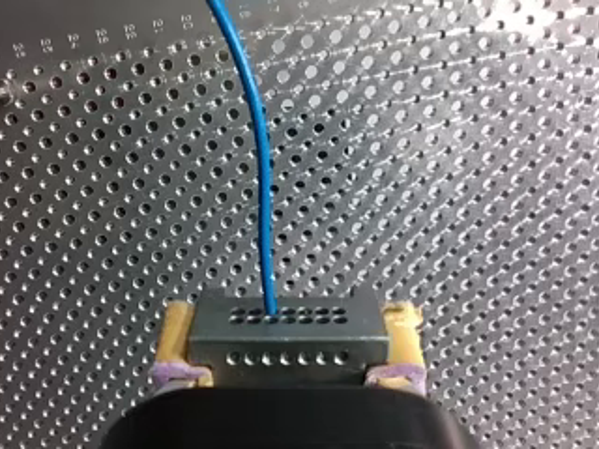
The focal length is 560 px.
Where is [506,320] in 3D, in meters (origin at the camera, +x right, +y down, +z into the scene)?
(0.169, 0.079, 0.465)

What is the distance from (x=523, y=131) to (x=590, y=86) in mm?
53

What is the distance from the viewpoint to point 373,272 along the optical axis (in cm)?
44.9

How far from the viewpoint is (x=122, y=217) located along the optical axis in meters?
0.432

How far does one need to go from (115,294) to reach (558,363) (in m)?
0.372

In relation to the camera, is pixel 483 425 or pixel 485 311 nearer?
pixel 485 311

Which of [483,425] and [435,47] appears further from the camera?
[483,425]

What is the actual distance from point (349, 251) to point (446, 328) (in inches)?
4.22

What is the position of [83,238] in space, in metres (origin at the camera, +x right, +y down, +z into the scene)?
(-0.169, 0.011, 0.437)

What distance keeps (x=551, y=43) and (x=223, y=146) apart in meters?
0.238

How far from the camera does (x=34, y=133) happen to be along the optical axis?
41.1 cm

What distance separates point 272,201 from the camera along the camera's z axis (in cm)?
42.9

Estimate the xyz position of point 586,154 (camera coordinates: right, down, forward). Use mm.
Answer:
(211, -51, 424)

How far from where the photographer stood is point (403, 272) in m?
0.450

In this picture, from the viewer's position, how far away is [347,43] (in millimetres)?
395

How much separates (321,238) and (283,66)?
13.2 centimetres

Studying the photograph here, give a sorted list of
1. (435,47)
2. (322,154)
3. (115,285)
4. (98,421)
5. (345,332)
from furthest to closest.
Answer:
(98,421) > (115,285) > (322,154) > (435,47) > (345,332)

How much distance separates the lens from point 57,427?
1.617ft

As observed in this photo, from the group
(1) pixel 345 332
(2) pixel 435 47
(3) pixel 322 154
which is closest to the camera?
(1) pixel 345 332

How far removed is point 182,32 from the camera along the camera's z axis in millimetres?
391

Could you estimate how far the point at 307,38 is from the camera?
0.393 meters

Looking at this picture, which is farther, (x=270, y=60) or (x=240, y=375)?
(x=270, y=60)

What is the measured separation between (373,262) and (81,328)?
0.246 meters
